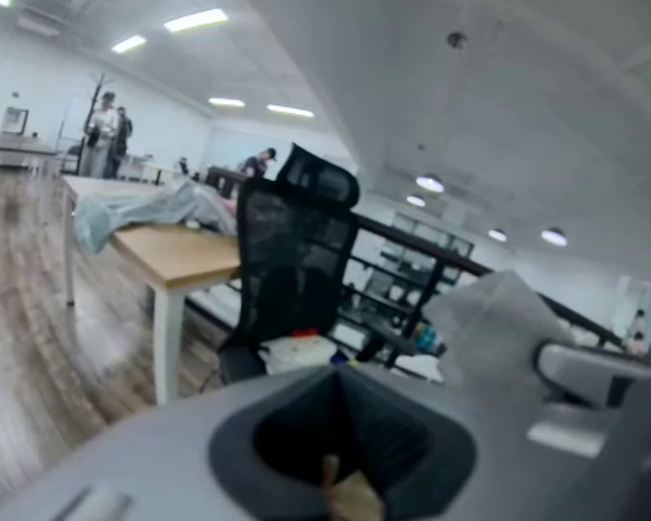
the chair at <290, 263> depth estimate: 0.72 metres
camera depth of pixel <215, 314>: 1.40 metres
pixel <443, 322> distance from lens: 0.16 metres
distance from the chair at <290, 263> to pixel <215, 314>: 1.00 metres
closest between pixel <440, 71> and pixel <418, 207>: pixel <440, 71>
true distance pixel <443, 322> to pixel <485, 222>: 7.21 metres
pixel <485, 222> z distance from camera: 5.57 metres
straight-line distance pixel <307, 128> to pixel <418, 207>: 3.94 metres
